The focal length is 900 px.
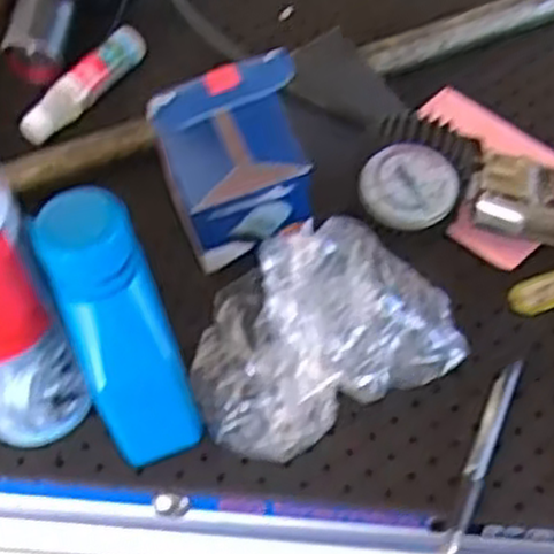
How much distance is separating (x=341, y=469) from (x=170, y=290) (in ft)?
0.53

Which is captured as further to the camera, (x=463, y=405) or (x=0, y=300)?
(x=463, y=405)

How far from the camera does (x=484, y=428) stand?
47.4 cm

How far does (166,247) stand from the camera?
22.71 inches

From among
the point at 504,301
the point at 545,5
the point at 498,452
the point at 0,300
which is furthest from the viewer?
the point at 545,5

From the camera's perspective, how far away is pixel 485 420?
47.7 centimetres

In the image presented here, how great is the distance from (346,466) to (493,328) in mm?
123

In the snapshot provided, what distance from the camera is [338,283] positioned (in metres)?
0.45

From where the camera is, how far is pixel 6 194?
0.38 metres

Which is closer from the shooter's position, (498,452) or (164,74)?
(498,452)

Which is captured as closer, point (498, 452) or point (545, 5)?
point (498, 452)

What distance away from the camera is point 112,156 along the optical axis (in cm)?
58.6

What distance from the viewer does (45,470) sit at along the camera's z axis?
1.601 feet

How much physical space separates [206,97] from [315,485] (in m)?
0.21

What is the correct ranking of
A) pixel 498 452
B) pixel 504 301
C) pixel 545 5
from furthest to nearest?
pixel 545 5, pixel 504 301, pixel 498 452

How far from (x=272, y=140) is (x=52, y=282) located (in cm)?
15.4

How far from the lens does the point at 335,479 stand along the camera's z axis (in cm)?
47.0

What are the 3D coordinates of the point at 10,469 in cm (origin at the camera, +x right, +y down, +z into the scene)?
(-14.5, 10.5, 49.1)

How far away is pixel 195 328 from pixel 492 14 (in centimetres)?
30.5

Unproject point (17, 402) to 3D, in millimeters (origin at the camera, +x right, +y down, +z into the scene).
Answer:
(-130, 64, 456)

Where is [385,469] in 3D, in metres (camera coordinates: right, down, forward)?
(0.058, 0.103, 0.471)

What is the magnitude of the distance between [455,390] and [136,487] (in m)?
0.18

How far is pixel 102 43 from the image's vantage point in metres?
0.64
